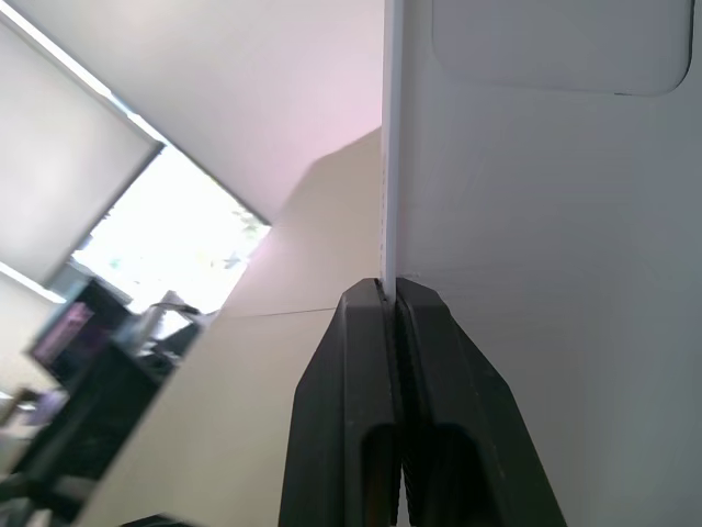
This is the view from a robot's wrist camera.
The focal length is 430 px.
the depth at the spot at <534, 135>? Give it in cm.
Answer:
Roughly 10.6 cm.
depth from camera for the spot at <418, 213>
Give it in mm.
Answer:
Roughly 100 mm.
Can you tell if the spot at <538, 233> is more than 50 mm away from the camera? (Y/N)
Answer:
Y.
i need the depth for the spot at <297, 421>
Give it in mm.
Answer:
Roughly 63 mm.
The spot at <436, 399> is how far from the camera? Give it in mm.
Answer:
Roughly 62 mm.
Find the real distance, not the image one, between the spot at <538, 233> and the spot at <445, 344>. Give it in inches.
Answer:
Roughly 2.0 in.
